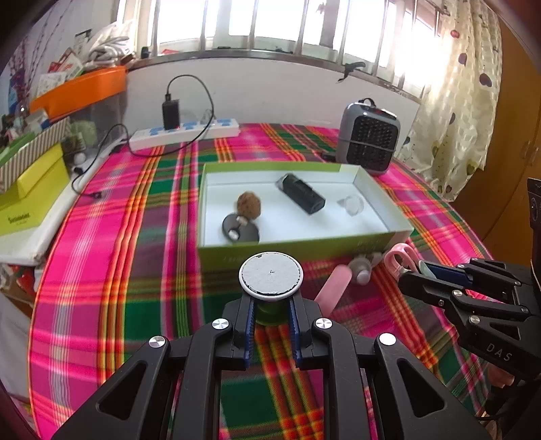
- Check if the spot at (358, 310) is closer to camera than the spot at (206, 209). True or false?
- True
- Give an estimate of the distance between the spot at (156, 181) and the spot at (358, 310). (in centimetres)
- Approximately 31.4 cm
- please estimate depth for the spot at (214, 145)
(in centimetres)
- Approximately 38.6 cm
